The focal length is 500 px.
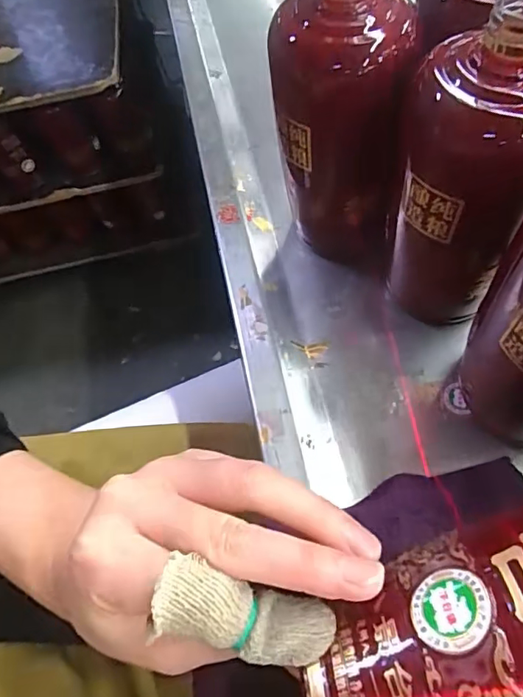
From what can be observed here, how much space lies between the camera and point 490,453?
0.951 feet

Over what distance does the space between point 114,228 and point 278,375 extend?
39.01 inches

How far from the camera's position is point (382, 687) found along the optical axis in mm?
167

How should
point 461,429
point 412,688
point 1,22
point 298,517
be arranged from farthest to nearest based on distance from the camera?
1. point 1,22
2. point 461,429
3. point 298,517
4. point 412,688

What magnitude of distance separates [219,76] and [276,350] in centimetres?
32.0

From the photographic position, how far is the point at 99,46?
2.933 feet

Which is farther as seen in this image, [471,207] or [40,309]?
[40,309]

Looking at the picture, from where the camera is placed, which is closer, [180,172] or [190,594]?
[190,594]

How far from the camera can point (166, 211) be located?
1166 mm

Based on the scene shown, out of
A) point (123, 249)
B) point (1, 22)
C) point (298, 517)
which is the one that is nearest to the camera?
point (298, 517)

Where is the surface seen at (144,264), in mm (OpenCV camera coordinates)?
(-289, -212, 1260)

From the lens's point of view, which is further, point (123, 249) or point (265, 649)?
point (123, 249)

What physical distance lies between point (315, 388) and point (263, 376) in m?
0.035

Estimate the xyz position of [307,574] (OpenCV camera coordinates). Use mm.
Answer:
(16, 74, 176)

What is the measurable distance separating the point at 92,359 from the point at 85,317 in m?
0.110

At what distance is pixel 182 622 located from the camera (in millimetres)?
177

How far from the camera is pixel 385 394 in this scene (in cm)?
31.5

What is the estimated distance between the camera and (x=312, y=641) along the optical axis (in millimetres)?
180

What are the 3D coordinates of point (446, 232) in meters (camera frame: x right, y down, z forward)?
(0.095, -0.060, 0.247)

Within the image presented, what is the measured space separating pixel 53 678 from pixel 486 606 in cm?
28.2

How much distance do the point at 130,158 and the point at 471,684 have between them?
1.041 m

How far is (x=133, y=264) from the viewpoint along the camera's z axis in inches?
49.44

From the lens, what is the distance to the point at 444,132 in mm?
221
